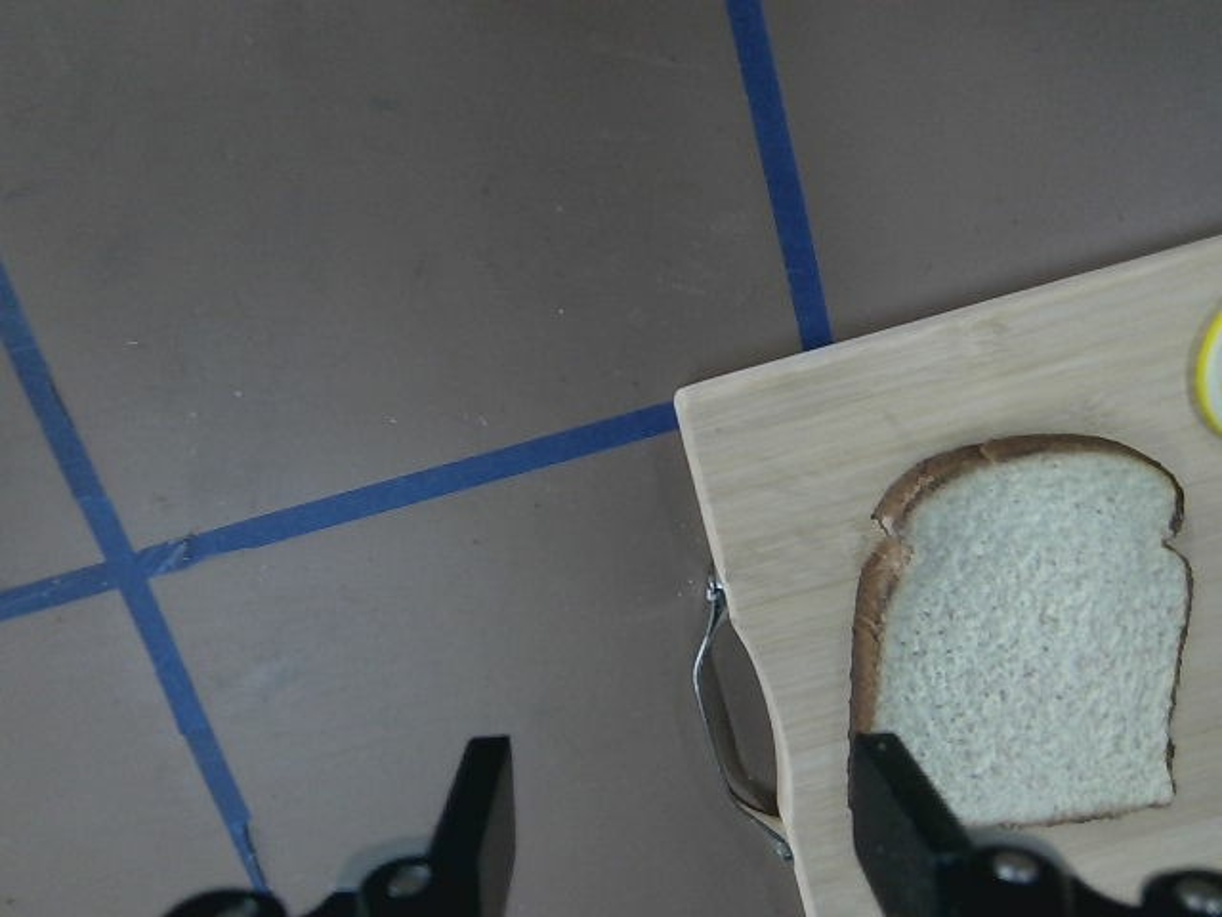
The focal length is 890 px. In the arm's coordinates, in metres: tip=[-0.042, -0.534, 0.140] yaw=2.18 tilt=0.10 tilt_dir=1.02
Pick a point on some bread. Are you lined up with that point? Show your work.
Bread: pixel (1024, 591)
Going straight down, the gripper lands at: (634, 546)
Error right in the image ≈ 0.123 m
Error up in the image ≈ -0.012 m
Image right, in the arm's axes = (cos(yaw), sin(yaw)) = (cos(2.18), sin(2.18)) = (-0.572, 0.820)
Image up, in the arm's axes = (-sin(yaw), cos(yaw)) = (-0.820, -0.572)
Move = error right · image right + error up · image up = 0.123 · (-0.572, 0.820) + (-0.012) · (-0.820, -0.572) = (-0.061, 0.108) m
New position = tip + move = (-0.042, -0.534) + (-0.061, 0.108) = (-0.103, -0.426) m
Length of the move = √((-0.061)² + 0.108²) = 0.124 m
Lined up (within 0.02 m)? 0.124 ≥ 0.02, so no
